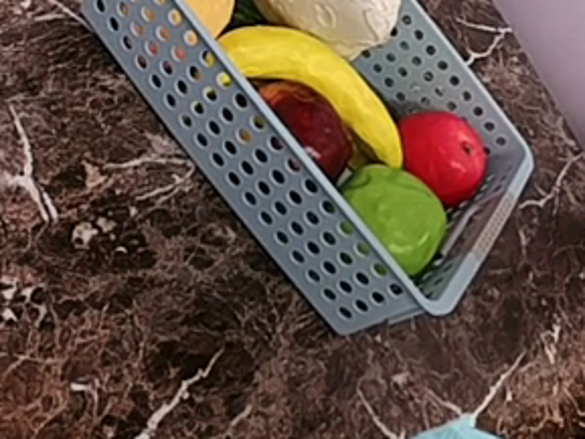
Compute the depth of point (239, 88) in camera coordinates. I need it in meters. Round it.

0.36 m

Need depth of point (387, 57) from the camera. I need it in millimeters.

530 mm

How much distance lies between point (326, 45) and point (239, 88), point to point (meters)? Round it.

0.09 m

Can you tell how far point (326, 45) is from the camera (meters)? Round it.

0.43 m

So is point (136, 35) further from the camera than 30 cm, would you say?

Yes

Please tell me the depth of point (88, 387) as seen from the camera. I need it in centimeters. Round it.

33 cm

